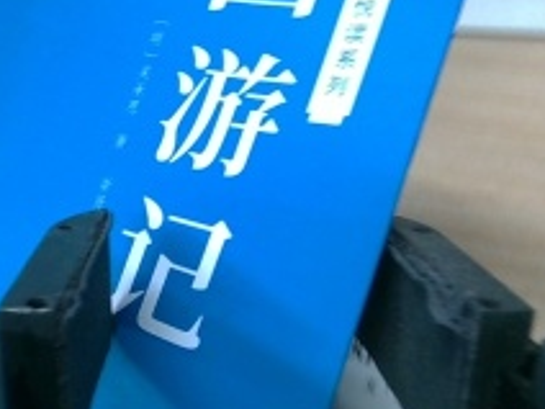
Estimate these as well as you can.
Need the farther of the point at <186, 366> and the point at <492, 27> from the camera. Reply in plain English.
Out of the point at <186, 366> and the point at <492, 27>, the one further from the camera is the point at <492, 27>.
i need the depth for the point at <469, 165>
A rough figure will do. Reply in plain English.
The point at <469, 165> appears at a camera distance of 19 centimetres.
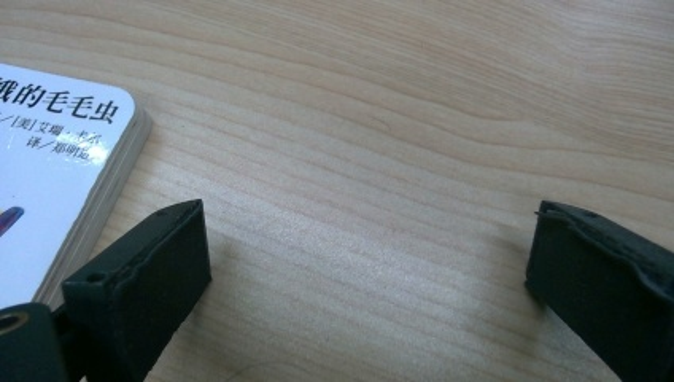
Need the farther of the point at <468, 101> and the point at <371, 317> from the camera. Reply in plain English.
Out of the point at <468, 101> and the point at <371, 317>, the one further from the camera is the point at <468, 101>.
i need the depth for the point at <169, 171>
A rough figure will do. Reply in plain English.
The point at <169, 171> appears at a camera distance of 11 centimetres.
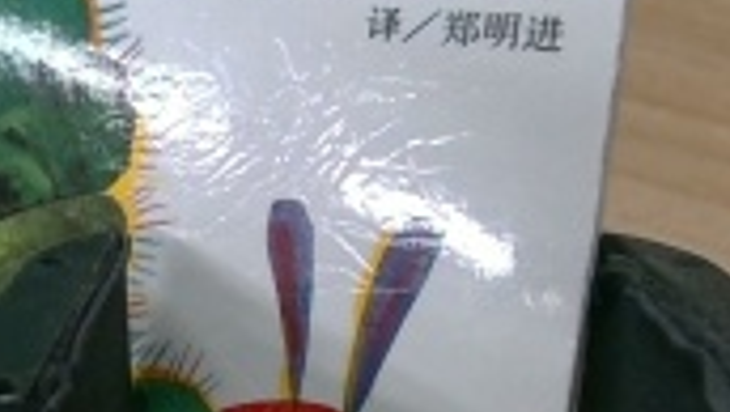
Need the farther of the point at <685, 409> and the point at <659, 104> from the camera. Reply in plain English.
Out of the point at <685, 409> and the point at <659, 104>, the one further from the camera is the point at <659, 104>.
i need the depth for the point at <261, 350>
A rough figure will do. Reply in plain English.
The point at <261, 350> appears at a camera distance of 9 centimetres.
